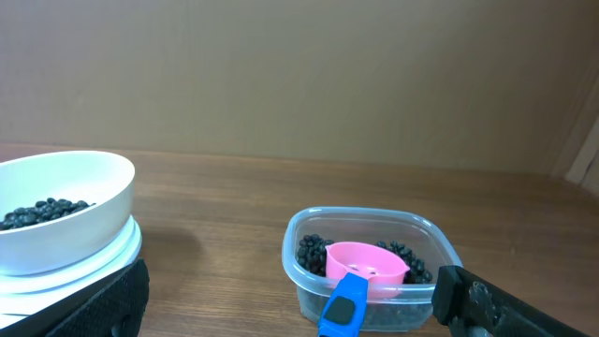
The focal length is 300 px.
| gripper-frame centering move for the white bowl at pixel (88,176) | left: 26.1 centimeters; down: 9.4 centimeters |
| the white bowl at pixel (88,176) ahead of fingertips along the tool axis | 26.3 centimeters |
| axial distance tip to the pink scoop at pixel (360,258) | 17.8 centimeters |
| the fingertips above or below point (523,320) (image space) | above |
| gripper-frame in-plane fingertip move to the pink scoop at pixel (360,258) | right: 6.6 centimeters; down: 14.7 centimeters |
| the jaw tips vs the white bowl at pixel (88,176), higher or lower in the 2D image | lower |
